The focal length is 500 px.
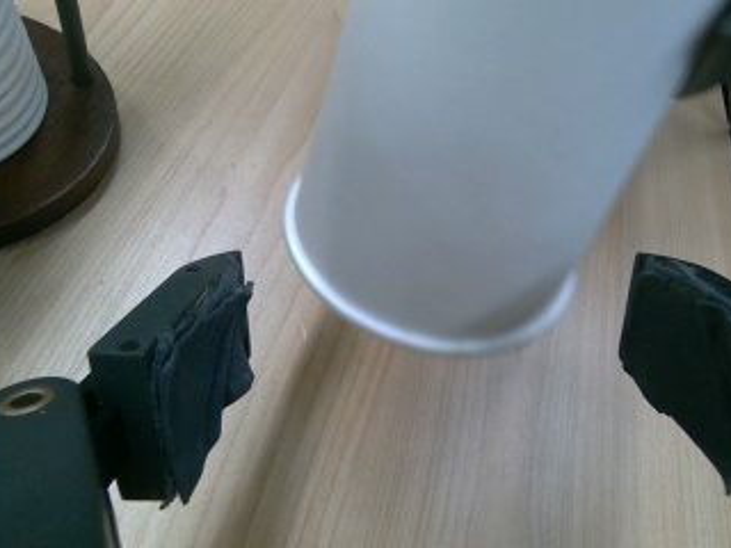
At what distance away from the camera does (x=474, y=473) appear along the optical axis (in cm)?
16.3

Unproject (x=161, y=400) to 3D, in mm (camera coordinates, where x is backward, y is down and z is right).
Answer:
(-69, 17, -28)

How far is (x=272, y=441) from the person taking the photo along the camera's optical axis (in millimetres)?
153

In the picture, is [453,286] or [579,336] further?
[579,336]

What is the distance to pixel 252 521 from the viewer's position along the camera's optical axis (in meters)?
0.14

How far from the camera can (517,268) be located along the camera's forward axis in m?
0.09

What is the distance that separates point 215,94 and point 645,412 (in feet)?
0.73

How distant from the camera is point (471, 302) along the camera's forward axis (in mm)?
99

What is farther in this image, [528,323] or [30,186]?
[30,186]

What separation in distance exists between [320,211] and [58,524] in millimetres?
71

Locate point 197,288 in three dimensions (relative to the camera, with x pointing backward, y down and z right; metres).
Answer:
(-0.083, 0.002, -0.028)

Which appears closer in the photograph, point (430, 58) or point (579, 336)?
point (430, 58)

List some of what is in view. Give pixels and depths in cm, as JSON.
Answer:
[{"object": "wooden holder", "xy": [39, 172], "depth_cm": 16.7}]

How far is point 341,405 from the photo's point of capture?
16.4 cm

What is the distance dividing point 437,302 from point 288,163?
0.421 feet

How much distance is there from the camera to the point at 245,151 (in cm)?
20.5

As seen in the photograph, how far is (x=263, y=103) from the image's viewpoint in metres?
0.22

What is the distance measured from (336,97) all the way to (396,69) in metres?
0.02
